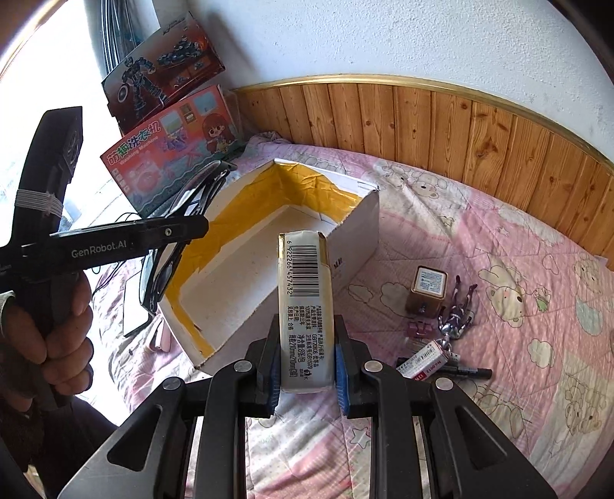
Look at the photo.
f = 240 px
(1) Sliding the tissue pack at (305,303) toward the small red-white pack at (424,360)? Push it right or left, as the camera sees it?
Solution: right
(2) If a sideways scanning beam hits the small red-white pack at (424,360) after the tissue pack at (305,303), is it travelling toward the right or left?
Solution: right
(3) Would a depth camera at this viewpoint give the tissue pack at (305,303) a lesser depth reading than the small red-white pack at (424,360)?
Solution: yes
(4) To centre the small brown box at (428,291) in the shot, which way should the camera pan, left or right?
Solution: right
